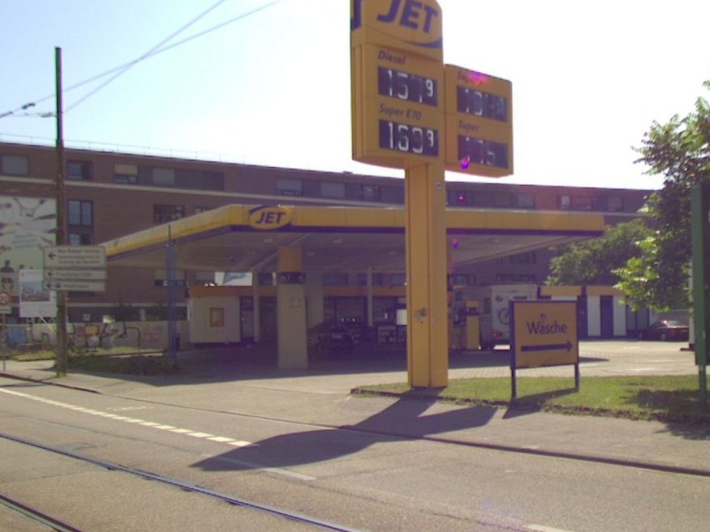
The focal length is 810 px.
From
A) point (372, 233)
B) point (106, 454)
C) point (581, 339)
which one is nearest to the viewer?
point (106, 454)

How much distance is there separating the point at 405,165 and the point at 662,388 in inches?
265

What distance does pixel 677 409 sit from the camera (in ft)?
37.4

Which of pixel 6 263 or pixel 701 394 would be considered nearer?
pixel 701 394

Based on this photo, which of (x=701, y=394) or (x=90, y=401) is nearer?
(x=701, y=394)

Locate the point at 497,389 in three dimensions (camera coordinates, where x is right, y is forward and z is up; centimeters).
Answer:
(274, 1520, -230)

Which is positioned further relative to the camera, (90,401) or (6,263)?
(6,263)

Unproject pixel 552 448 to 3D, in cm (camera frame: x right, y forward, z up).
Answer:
(234, 933, -211)

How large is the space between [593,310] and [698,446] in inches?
1814

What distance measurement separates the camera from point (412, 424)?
12.4 metres

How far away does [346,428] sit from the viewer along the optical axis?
40.9ft

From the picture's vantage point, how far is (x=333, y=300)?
4912 cm

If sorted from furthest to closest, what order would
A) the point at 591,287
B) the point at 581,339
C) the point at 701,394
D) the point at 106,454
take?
the point at 591,287 > the point at 581,339 > the point at 701,394 > the point at 106,454

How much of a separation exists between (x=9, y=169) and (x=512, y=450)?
235 feet

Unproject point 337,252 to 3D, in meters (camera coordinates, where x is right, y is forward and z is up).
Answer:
(-0.76, 37.85, 0.59)

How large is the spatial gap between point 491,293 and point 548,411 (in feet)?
72.6

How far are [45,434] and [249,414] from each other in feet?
12.2

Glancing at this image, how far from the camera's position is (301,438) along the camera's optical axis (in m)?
11.4

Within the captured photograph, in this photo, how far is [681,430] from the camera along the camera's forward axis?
1013 centimetres

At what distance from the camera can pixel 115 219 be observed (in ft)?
251

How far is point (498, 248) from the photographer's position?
3833 centimetres

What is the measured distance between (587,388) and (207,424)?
22.1 ft

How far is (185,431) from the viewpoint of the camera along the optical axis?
12.5m
